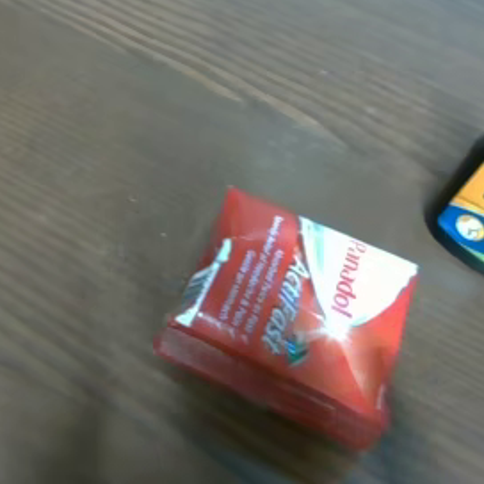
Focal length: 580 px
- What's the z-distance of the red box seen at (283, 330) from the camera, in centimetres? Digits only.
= 20.4
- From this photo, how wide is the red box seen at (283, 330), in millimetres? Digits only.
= 77
